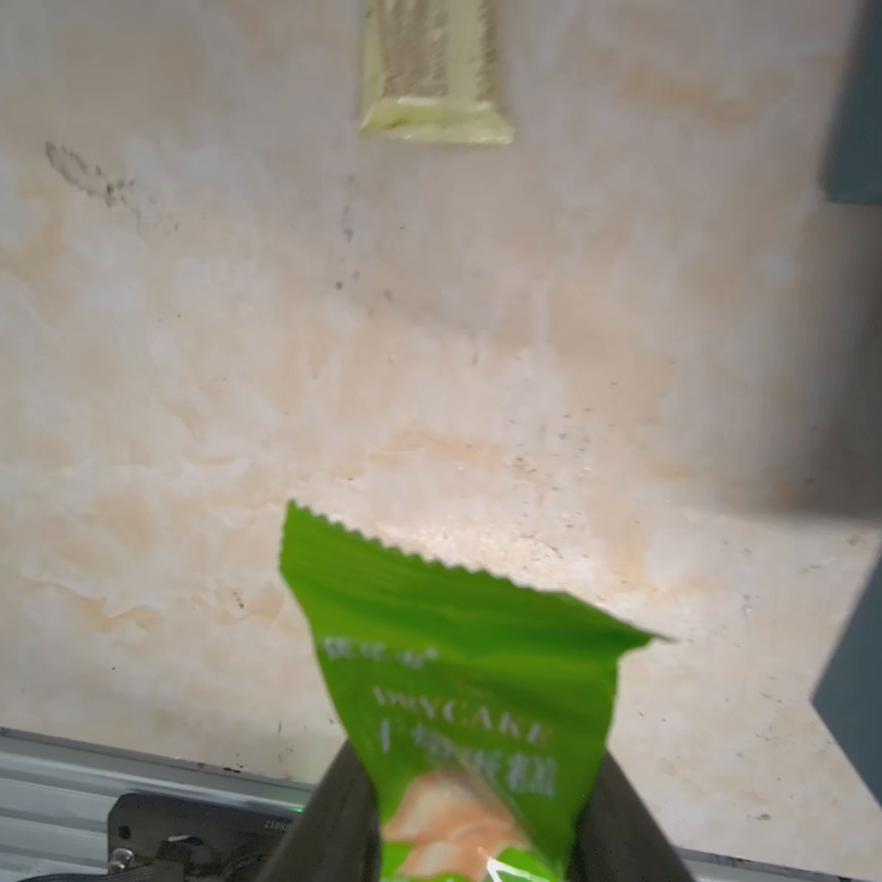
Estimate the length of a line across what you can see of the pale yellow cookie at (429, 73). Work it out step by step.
Physical size ≈ 4.4 cm
Opposite edges: (362, 73), (496, 73)
Size in the image = 496 − 362 = 134 px
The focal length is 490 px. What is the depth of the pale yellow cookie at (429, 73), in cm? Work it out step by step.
Distance = focal length × physical size / size in the image = 490 × 4.4 / 134 = 16.1 cm
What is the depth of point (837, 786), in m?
0.282
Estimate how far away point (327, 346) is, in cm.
20.1
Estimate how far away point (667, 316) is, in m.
0.198
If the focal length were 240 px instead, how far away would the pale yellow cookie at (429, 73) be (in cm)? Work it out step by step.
Distance = focal length × physical size / size in the image = 240 × 4.4 / 134 = 7.9 cm
